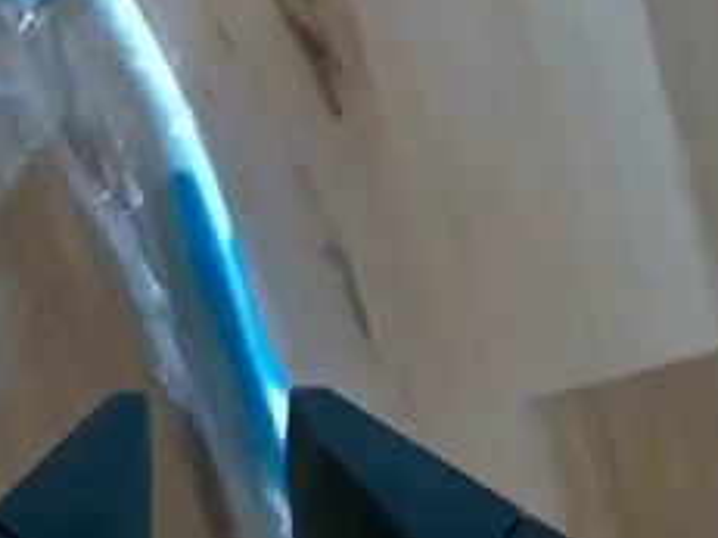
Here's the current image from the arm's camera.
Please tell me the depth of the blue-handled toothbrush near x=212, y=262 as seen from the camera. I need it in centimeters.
The camera is 15.8 cm from the blue-handled toothbrush near x=212, y=262.
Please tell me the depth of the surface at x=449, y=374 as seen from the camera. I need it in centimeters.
The camera is 17.6 cm from the surface at x=449, y=374.
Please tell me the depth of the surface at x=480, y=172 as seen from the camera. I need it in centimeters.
The camera is 17.2 cm from the surface at x=480, y=172.
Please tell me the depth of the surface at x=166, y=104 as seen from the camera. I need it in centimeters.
The camera is 15.7 cm from the surface at x=166, y=104.
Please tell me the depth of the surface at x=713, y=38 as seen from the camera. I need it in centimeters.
The camera is 17.4 cm from the surface at x=713, y=38.
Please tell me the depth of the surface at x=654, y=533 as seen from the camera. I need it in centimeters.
The camera is 18.6 cm from the surface at x=654, y=533.
